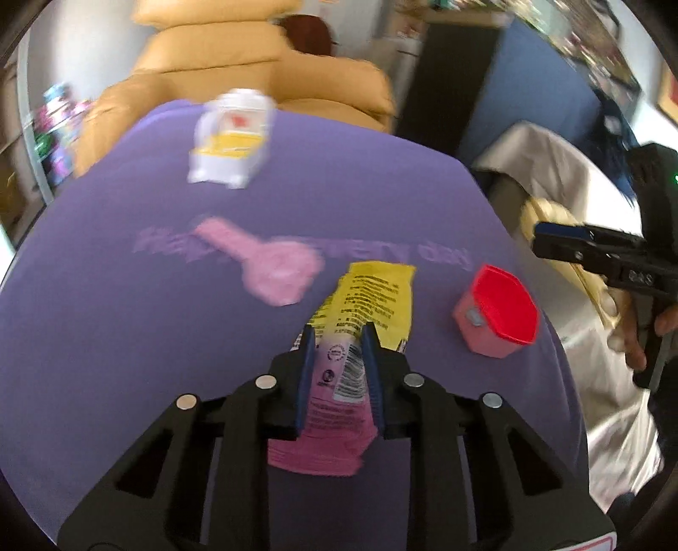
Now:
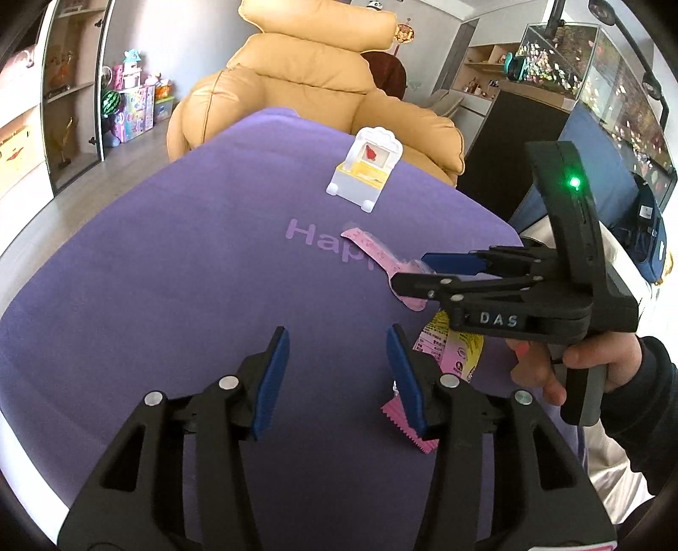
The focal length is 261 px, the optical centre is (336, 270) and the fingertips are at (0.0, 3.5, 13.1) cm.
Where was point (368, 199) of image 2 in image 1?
[234, 175]
